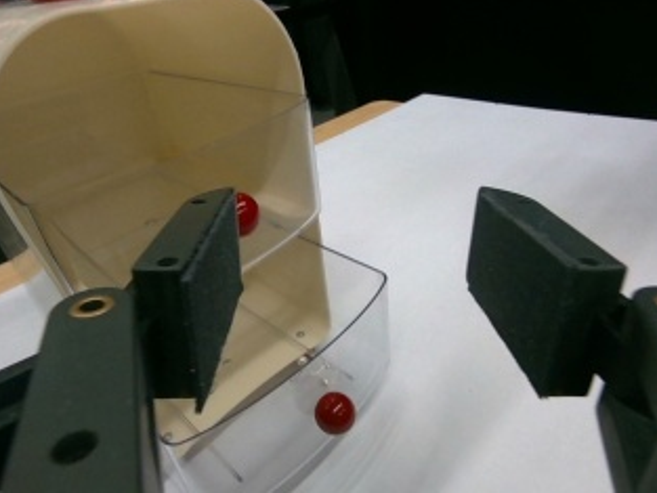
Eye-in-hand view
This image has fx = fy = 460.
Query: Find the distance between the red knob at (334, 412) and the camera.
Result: 7.4in
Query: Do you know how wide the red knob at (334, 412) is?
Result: 0.6in
